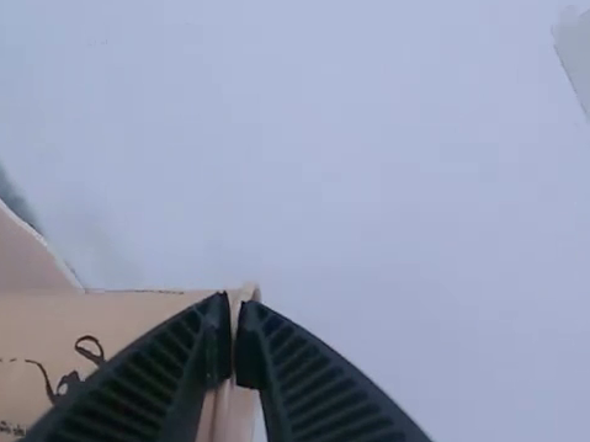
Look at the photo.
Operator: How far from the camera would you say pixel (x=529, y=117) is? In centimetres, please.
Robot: 31.2
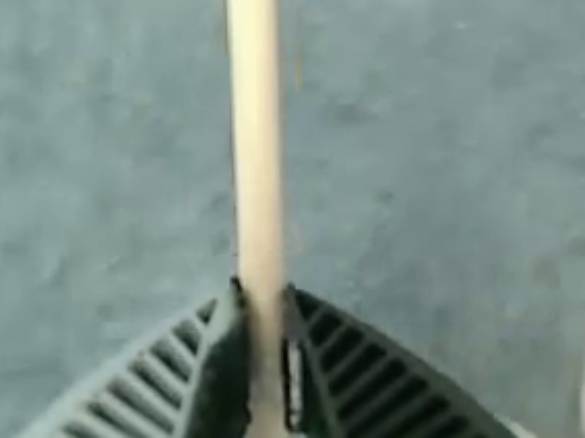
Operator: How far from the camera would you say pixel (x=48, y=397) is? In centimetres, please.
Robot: 24.0
